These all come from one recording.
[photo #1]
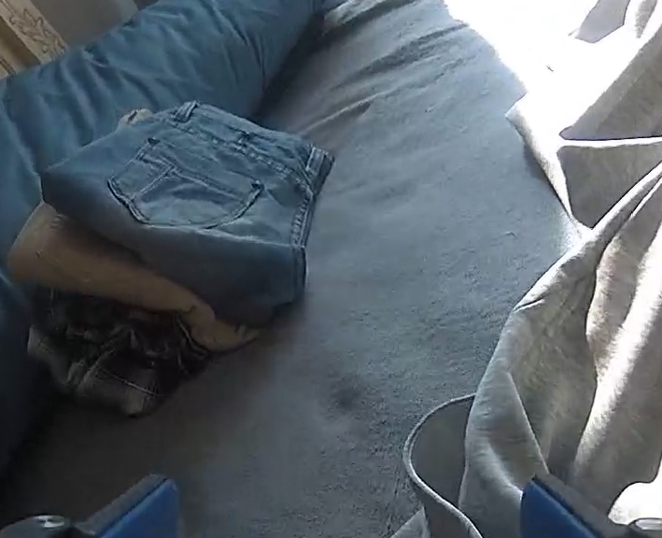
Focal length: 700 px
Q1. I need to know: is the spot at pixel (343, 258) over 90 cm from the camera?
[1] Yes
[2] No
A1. 2

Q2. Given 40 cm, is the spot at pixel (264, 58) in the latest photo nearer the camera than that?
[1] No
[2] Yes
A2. 1

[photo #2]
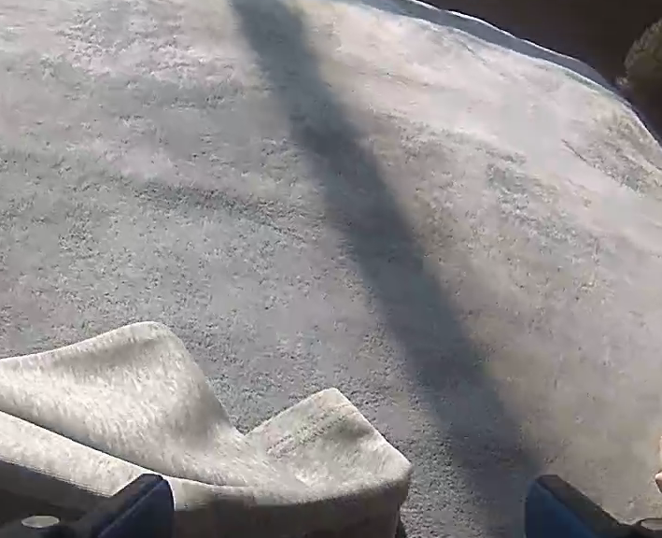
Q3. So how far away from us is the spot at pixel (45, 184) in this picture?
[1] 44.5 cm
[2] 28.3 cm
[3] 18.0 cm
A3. 1

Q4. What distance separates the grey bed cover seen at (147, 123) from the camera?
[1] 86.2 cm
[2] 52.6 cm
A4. 2

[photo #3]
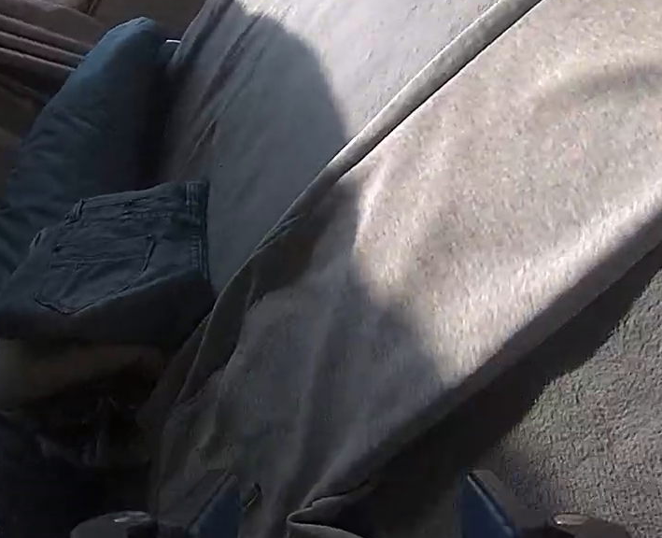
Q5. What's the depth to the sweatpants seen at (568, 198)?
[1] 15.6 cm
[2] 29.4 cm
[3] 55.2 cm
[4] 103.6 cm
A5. 2

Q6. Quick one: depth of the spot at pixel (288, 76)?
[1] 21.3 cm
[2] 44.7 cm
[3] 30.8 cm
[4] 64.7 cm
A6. 4

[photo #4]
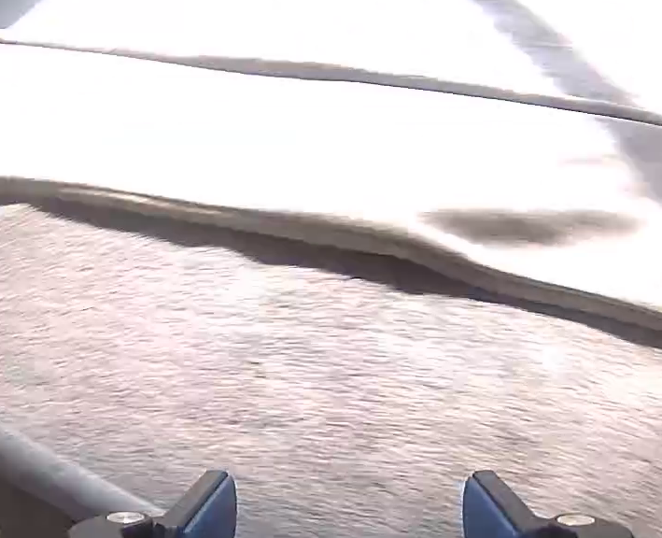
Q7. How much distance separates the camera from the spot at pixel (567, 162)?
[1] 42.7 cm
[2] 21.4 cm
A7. 1

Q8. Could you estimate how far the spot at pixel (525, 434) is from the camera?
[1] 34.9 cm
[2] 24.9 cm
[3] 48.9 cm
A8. 2

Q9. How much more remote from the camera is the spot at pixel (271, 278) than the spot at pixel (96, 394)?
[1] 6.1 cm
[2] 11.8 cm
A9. 1

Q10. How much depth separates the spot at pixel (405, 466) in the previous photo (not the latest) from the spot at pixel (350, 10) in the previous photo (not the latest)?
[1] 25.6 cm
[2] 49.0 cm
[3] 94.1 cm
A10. 1

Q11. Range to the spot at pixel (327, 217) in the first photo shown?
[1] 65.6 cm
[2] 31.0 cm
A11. 1

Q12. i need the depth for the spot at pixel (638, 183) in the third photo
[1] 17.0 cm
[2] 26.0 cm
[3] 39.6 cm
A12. 2

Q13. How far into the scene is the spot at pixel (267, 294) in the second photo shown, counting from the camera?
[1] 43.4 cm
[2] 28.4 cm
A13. 1

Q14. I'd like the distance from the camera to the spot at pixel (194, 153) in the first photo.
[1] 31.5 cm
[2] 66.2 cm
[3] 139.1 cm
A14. 2

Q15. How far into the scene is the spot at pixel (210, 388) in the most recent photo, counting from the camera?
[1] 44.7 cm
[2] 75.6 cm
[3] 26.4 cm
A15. 3

